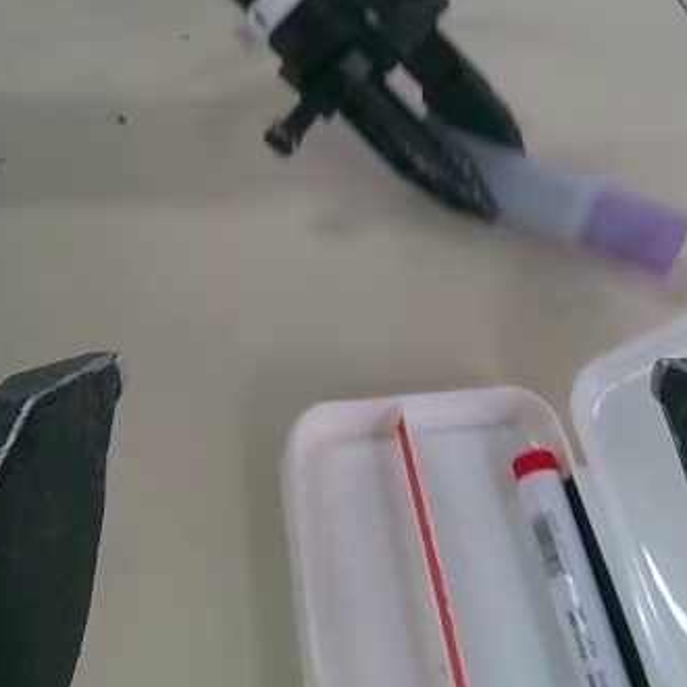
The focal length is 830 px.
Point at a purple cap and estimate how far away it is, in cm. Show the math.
Location: (633, 230)
Edge pixels: (587, 214), (682, 246)
Size in pixels = sqrt((682 - 587)^2 + (246 - 214)^2) = 100 px
Physical size: about 3.5 cm
Distance = focal length * physical size / size in pixels = 830 * 3.5 / 100 = 29.1 cm
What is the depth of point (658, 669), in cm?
21.0
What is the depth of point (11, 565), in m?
0.068
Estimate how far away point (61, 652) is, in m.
0.078
